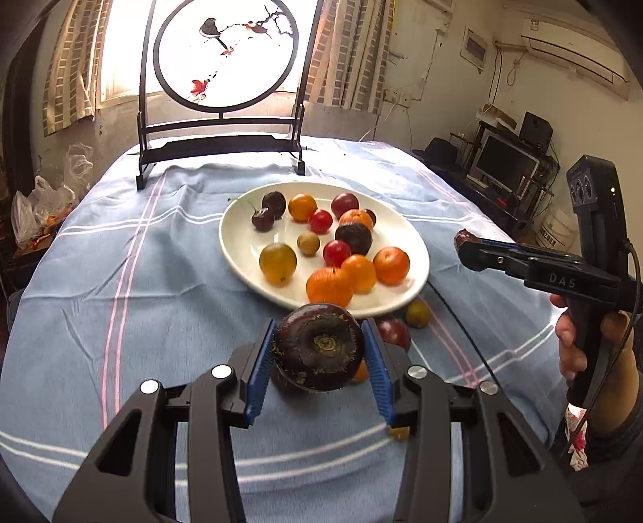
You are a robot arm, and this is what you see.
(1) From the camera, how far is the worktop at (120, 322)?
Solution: 7.0 in
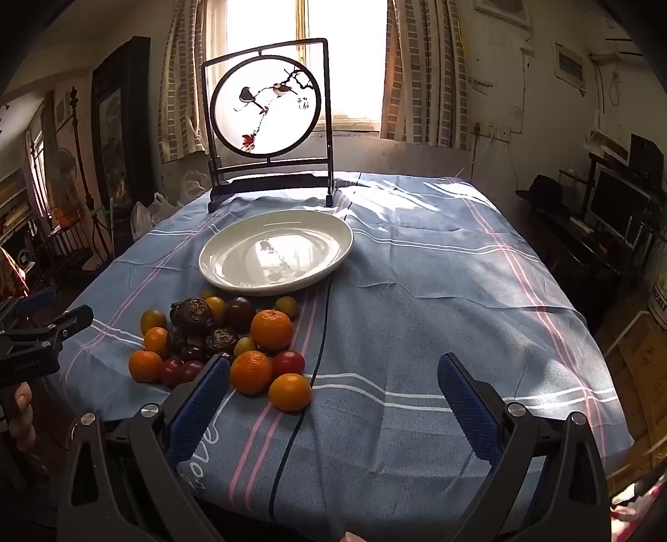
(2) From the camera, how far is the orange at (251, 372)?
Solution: 8.4 in
